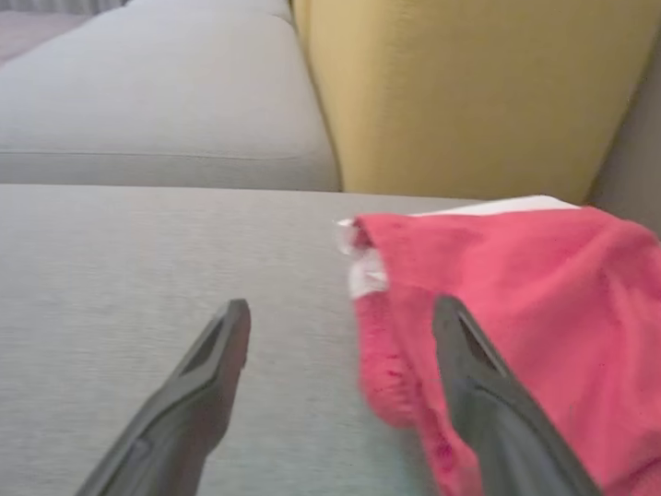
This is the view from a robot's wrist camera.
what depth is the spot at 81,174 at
about 54.6 cm
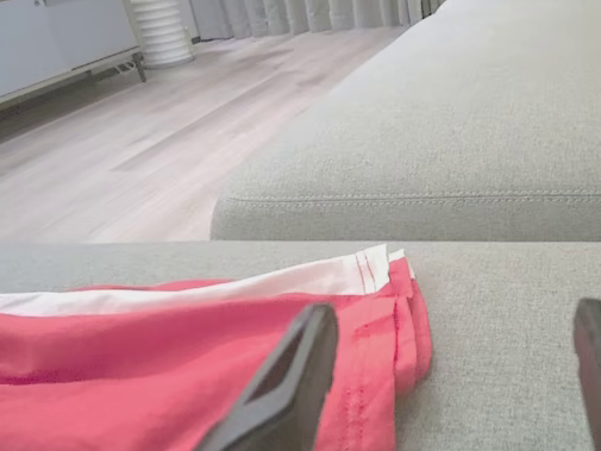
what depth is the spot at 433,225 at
about 54.7 cm
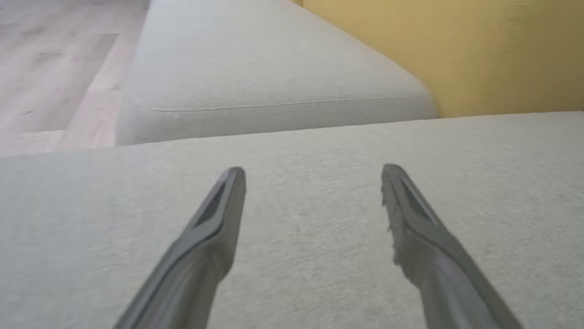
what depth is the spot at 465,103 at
about 63.6 cm
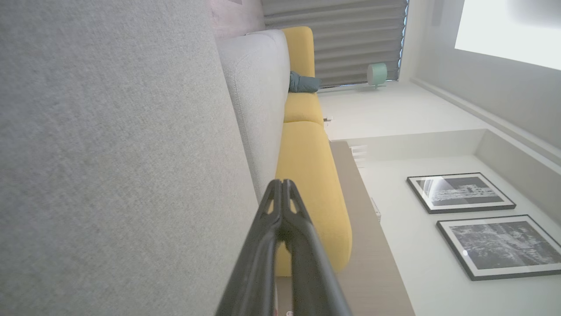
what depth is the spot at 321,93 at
about 339.8 cm
